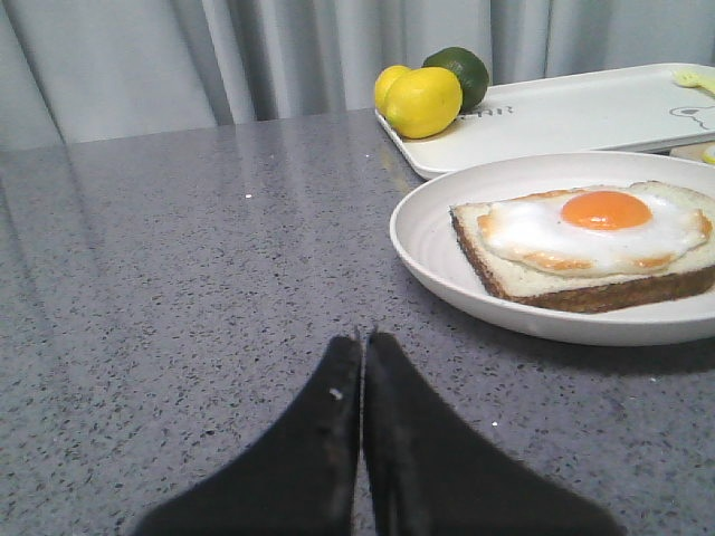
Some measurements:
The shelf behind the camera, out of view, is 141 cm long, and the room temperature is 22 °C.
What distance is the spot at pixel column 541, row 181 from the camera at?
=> 365 mm.
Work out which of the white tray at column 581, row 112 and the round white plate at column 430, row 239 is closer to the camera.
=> The round white plate.
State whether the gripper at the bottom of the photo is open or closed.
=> It looks closed.
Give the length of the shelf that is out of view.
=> 141 cm
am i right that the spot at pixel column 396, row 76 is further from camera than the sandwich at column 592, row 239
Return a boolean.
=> True
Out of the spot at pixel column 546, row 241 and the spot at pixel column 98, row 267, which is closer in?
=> The spot at pixel column 546, row 241.
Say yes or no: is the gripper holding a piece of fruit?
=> No.
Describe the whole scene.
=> A dark speckled tabletop has a round white plate on the right, holding a slice of bread topped with a fried egg. Behind it is a white tray or board with yellow and dark green fruit-like items near its left end, and a pale grey curtain hangs in the background. A dark, blurry gripper reaches in from the bottom of the view.
